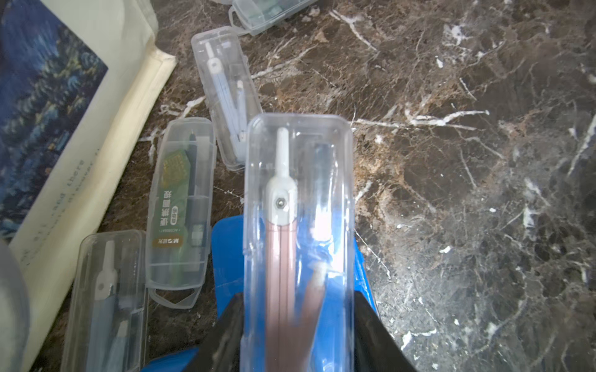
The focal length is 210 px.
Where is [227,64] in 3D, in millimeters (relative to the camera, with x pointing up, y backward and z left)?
(110, -201, 66)

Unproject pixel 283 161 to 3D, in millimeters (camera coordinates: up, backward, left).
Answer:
(10, -88, 5)

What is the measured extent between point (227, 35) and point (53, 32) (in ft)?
0.451

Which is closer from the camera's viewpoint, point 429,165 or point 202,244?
point 202,244

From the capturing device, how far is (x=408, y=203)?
0.595 ft

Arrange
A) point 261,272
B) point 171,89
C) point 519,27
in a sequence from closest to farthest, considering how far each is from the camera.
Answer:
point 261,272
point 171,89
point 519,27

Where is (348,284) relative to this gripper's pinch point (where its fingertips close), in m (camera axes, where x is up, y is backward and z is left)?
(0.014, 0.014, -0.021)

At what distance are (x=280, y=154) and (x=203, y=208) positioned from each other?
4.01 inches

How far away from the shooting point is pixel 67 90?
0.117 metres

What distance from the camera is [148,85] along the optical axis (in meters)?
0.186

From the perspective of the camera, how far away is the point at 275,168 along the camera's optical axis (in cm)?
8.7

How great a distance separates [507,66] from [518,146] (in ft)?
0.290

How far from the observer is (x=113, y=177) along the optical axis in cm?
17.0

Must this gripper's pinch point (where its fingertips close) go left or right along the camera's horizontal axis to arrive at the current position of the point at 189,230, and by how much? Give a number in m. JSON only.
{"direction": "left", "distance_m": 0.078}

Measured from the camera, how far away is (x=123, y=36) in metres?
0.147

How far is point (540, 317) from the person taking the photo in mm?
161

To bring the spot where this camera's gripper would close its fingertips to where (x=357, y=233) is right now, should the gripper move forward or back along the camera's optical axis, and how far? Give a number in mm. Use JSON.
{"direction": "forward", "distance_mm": 78}

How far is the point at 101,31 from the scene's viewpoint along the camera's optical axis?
13.1 cm

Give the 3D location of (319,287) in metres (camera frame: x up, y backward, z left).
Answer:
(-0.038, -0.083, -0.010)

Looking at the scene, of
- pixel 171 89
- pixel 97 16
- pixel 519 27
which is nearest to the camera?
pixel 97 16

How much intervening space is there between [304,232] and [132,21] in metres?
0.190

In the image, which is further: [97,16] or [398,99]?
[398,99]

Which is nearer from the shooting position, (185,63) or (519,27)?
(185,63)

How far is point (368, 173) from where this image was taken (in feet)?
0.616

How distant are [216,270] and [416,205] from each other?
0.169 meters

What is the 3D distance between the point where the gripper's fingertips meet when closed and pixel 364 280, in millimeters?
73

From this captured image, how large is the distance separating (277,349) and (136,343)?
13.3 centimetres
